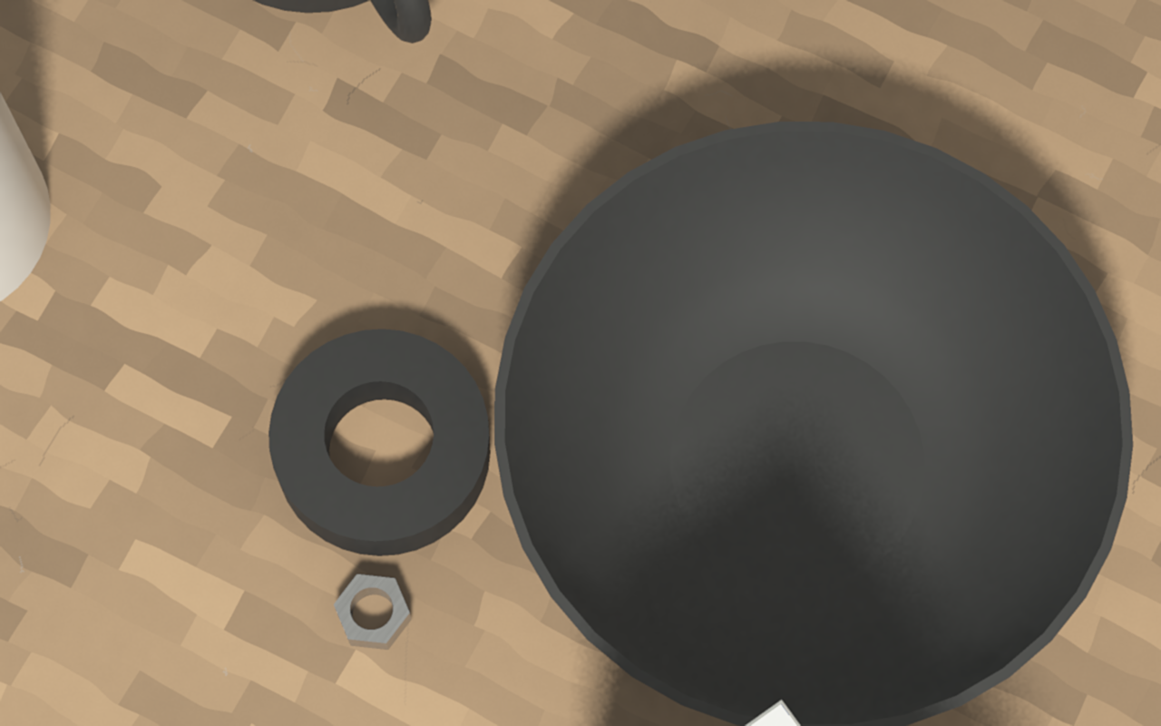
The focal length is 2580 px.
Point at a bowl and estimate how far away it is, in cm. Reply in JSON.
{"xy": [813, 426], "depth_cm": 77.0}
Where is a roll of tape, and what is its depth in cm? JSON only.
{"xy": [357, 383], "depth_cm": 75.7}
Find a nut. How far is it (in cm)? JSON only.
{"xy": [364, 590], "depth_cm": 74.9}
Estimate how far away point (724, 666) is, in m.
0.728
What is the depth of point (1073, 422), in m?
0.741
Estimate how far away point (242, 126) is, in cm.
80.2
